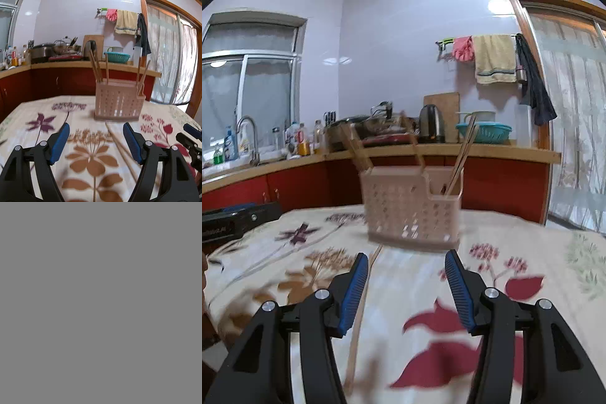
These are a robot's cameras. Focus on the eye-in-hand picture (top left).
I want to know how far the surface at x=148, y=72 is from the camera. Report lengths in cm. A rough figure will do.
Looks like 60 centimeters.

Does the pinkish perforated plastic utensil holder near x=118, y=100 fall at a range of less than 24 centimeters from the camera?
no

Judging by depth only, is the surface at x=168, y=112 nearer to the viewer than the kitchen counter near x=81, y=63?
yes

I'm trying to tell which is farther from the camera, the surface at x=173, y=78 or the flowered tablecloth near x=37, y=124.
The surface at x=173, y=78 is further.

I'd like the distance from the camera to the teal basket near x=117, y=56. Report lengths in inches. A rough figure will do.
The teal basket near x=117, y=56 sits about 34 inches away.

